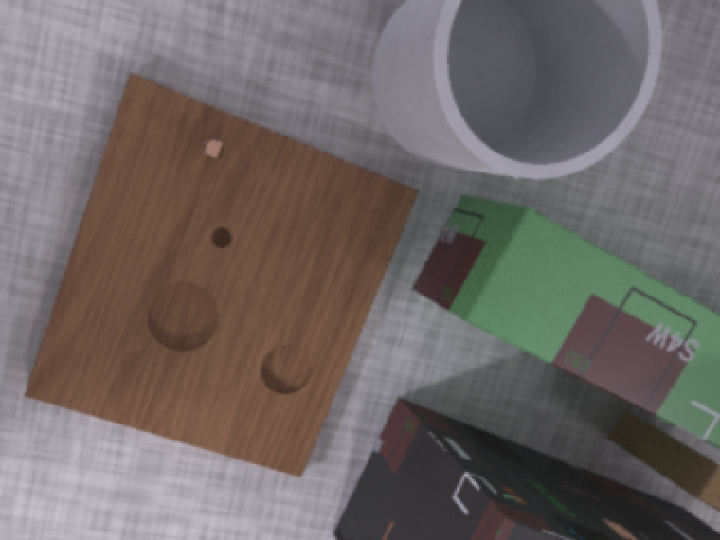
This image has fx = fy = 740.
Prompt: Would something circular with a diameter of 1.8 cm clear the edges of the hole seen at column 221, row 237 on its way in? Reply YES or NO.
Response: NO

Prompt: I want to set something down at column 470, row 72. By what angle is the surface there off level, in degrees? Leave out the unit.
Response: 0

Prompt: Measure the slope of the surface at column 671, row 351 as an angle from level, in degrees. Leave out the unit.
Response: 0

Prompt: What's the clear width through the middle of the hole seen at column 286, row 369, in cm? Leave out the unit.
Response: 2.2

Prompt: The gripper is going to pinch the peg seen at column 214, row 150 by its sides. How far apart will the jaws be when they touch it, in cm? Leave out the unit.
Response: 0.7

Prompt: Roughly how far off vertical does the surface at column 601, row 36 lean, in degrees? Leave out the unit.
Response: 1

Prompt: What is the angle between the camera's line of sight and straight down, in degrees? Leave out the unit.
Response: 17

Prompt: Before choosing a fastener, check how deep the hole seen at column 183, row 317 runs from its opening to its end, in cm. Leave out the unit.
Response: 0.4

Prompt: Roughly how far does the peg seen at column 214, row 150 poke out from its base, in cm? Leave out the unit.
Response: 2.4

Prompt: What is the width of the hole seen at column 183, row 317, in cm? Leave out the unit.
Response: 2.9

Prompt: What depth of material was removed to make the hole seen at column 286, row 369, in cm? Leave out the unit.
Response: 0.4

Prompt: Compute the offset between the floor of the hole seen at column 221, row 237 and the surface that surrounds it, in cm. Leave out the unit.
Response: 0.5

